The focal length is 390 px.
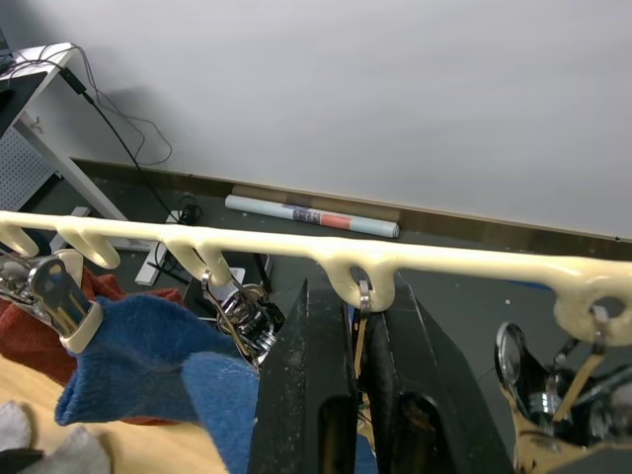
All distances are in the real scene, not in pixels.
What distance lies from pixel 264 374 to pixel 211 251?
1.32 inches

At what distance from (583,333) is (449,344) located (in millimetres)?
25

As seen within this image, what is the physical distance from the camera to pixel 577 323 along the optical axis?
2.68 inches

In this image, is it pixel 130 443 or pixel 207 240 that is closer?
pixel 207 240

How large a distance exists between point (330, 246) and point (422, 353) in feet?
0.08

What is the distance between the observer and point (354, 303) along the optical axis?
0.248 feet

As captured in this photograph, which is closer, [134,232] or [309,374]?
[309,374]

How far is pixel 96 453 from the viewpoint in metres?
0.34

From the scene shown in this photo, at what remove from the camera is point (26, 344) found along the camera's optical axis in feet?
0.68

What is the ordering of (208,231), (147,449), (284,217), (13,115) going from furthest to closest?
(284,217), (13,115), (147,449), (208,231)

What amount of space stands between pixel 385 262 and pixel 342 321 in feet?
0.04

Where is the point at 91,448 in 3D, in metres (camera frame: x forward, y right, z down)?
(0.340, -0.202, 0.190)

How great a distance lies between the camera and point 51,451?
344mm

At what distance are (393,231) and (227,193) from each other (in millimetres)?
602

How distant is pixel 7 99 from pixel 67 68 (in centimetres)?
14.8

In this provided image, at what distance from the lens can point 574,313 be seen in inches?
2.64

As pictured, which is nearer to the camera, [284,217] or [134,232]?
[134,232]

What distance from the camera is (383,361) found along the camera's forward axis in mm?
67

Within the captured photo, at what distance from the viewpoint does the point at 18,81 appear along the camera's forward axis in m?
0.90

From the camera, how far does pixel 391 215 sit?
119.7cm

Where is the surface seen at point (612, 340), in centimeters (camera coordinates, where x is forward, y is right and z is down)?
(6.8, 5.2, 1.8)

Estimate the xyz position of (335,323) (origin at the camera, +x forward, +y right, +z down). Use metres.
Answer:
(0.070, 0.003, 0.016)

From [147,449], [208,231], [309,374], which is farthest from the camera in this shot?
[147,449]
